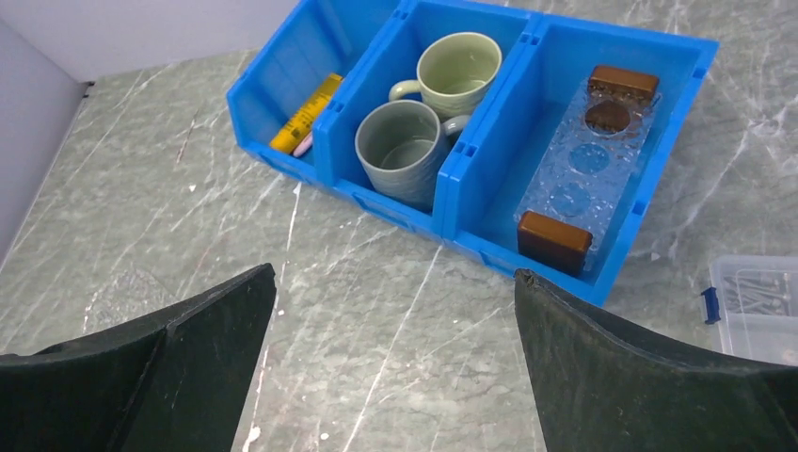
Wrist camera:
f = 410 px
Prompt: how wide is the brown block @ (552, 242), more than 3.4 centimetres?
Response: yep

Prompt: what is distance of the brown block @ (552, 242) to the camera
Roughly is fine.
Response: Its depth is about 34 centimetres.

